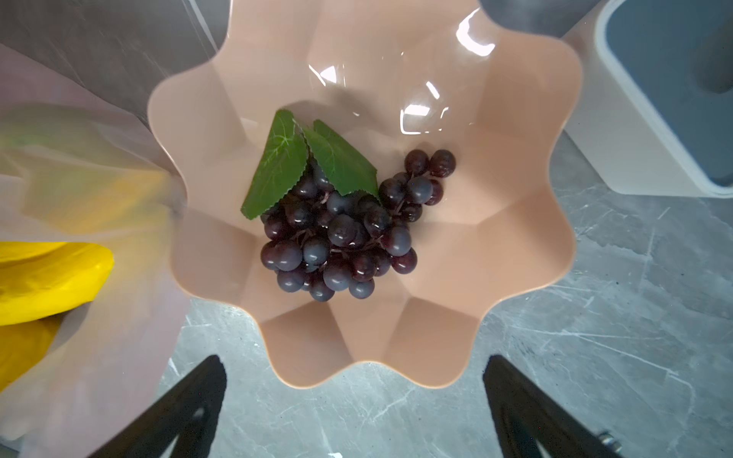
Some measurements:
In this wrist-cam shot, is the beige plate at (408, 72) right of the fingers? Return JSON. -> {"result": true}
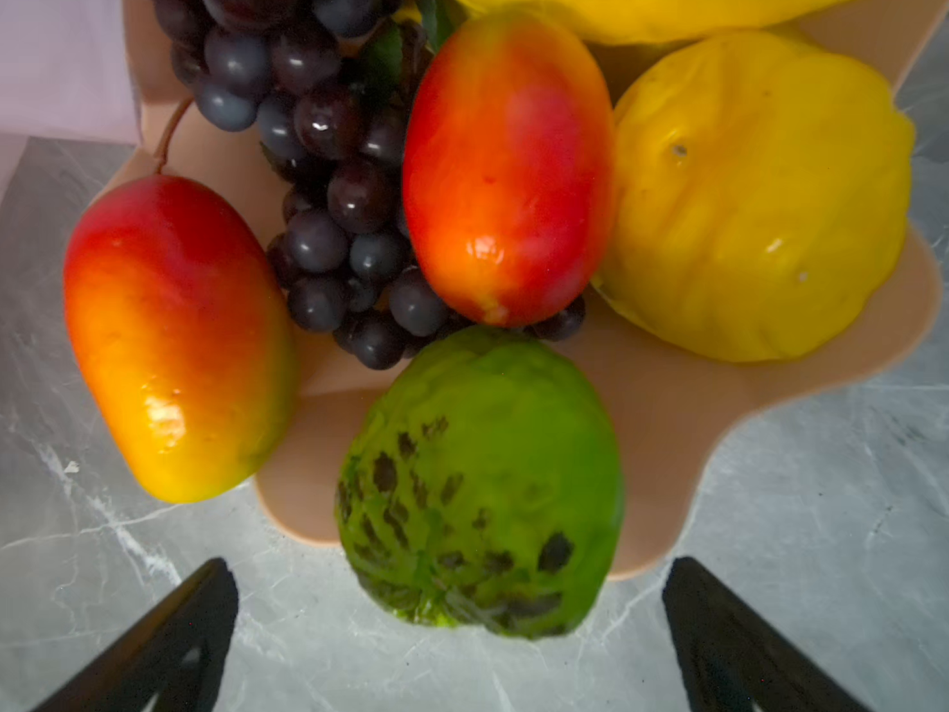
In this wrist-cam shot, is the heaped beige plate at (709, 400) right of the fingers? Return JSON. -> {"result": true}
